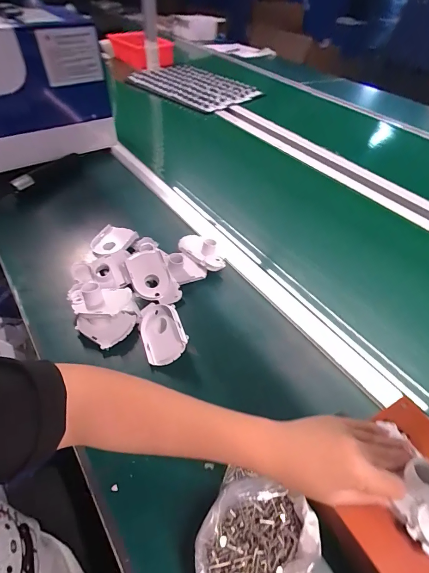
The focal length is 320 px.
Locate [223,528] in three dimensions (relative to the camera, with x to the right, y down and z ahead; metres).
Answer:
(0.008, 0.230, 0.309)

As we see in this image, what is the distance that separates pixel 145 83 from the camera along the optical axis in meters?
1.255

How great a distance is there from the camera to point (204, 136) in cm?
120.1

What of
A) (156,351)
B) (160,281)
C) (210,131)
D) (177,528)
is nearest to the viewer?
(177,528)

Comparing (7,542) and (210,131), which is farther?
(210,131)

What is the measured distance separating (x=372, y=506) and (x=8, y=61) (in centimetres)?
89.5

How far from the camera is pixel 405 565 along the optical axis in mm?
270

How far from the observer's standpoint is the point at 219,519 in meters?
0.311

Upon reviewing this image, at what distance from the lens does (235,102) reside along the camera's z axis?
46.07 inches

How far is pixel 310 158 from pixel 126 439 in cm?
99.7

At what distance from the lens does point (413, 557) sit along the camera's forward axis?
274 mm

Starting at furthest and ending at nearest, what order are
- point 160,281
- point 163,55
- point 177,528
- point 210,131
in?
point 163,55 > point 210,131 > point 160,281 > point 177,528

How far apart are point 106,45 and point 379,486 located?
93.2cm

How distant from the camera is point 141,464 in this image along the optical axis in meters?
0.371

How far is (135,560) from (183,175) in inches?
49.57

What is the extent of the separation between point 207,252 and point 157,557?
0.421 metres

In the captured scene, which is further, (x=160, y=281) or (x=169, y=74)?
(x=169, y=74)

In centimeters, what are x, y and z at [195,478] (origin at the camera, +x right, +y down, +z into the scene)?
(-2.1, 21.7, 36.7)

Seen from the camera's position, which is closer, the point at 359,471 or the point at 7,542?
the point at 7,542

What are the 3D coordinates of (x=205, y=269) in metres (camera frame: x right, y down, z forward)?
(-0.017, -0.030, 0.570)

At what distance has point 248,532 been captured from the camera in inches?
12.19

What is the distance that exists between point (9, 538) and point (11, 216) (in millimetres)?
675

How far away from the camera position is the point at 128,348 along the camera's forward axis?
472mm
